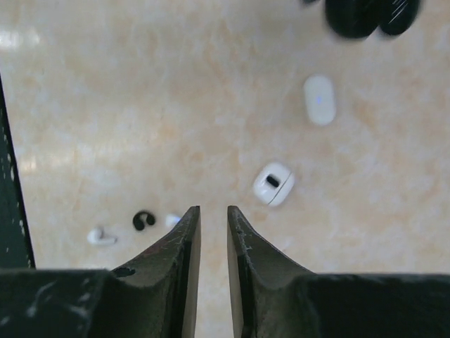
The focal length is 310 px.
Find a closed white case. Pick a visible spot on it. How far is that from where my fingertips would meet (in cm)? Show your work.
Where the fingertips would meet: at (214, 213), depth ≈ 14.9 cm
Closed white case: at (320, 100), depth ≈ 39.1 cm
Ahead = object depth - fingertip depth = 39.1 - 14.9 = 24.2 cm
Right of the fingertips ≈ 13.0 cm
Down from the fingertips ≈ -11.2 cm
Distance = √(ahead² + right² + down²) = √(24.2² + 13.0² + (-11.2)²) = 29.7 cm
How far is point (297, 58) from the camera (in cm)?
40.8
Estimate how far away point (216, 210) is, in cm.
39.0
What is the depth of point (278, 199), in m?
0.38
